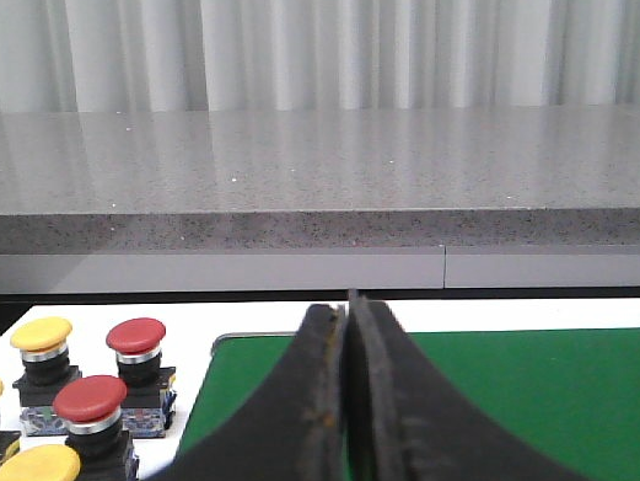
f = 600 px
| the surface at column 317, row 231 camera distance (mm) | 583 |
| more remote of the surface at column 116, row 54 and the surface at column 28, row 266 | surface at column 116, row 54 |
| direct distance the surface at column 317, row 231–the surface at column 265, row 238 (mm) | 51 |
| dist the surface at column 7, row 1 to the surface at column 28, row 266 (mm) | 709 |
| camera range to the surface at column 407, row 466 (mm) | 67 |
| camera depth of the surface at column 485, row 302 (mm) | 590 |
| the surface at column 265, row 238 range from camera (mm) | 590 |
| lens-to-surface at column 7, row 1 distance (mm) | 1093 |
